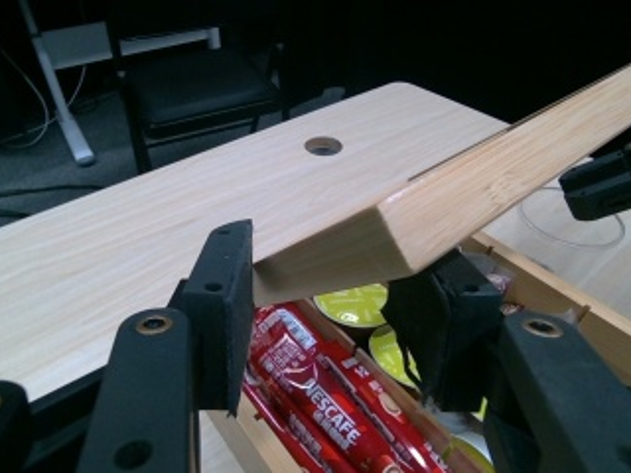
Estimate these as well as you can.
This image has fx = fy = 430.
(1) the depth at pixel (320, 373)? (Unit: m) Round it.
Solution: 0.23
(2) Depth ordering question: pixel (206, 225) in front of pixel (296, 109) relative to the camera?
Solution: yep
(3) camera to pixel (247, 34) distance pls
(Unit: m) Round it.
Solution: 2.26
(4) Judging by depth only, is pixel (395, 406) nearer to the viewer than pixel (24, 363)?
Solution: yep
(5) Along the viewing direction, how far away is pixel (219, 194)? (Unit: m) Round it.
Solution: 0.48
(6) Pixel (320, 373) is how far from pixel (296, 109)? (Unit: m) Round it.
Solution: 1.74
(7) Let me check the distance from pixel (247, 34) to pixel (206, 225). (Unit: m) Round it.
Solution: 2.12
